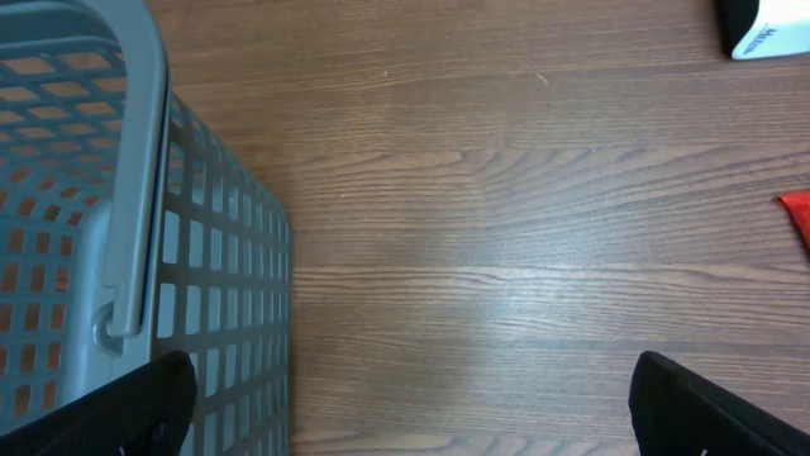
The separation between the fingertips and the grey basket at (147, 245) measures 12.3 centimetres.
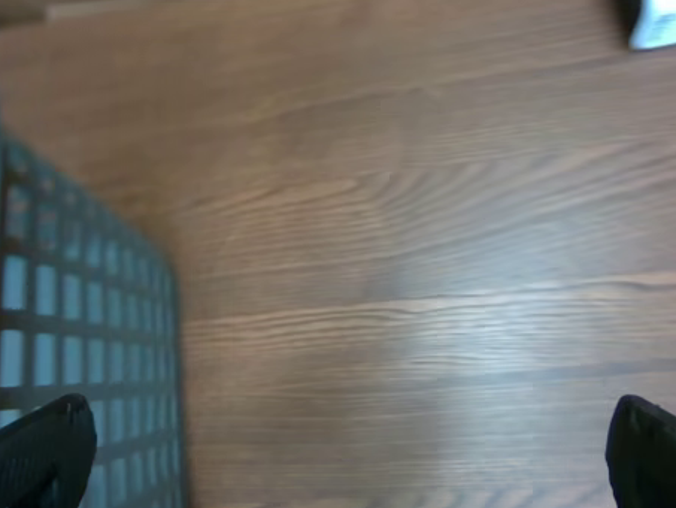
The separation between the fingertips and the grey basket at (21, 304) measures 21.0 centimetres.
